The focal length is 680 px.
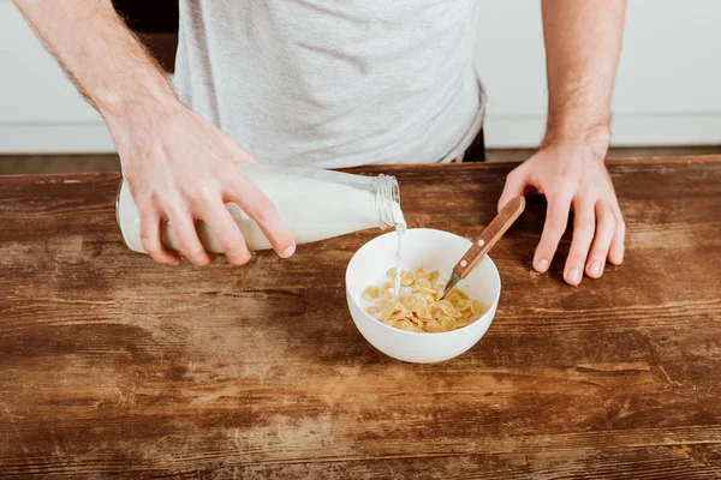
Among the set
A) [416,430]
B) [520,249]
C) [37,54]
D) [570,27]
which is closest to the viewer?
[416,430]

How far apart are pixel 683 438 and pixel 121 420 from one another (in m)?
0.57

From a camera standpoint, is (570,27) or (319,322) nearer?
(319,322)

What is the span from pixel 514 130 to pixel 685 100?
543 mm

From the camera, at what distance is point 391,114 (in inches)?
45.3

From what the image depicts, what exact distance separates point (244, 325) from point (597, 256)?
0.46 m

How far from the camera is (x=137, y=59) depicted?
0.83 m

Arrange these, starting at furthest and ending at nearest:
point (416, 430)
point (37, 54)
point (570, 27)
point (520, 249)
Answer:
1. point (37, 54)
2. point (570, 27)
3. point (520, 249)
4. point (416, 430)

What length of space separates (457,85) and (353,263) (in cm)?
55

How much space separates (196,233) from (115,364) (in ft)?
0.59

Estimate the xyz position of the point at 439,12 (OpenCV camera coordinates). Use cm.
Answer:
(12, -36, 107)

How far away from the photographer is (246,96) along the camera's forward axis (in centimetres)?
114

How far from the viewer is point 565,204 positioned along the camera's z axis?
0.93 meters

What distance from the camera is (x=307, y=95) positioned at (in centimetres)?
110

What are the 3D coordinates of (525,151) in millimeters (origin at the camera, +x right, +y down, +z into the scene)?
(583, -312, 2408)

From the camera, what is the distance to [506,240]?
0.93 meters

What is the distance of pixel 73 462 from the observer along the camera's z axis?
672 mm

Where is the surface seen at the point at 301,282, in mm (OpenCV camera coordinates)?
(-75, 54, 863)

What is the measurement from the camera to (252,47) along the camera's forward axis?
1081 mm

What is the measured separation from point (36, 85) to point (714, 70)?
2094 millimetres

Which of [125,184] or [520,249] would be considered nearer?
[125,184]

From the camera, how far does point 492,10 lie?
1.93 m

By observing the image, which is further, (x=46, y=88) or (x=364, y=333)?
(x=46, y=88)
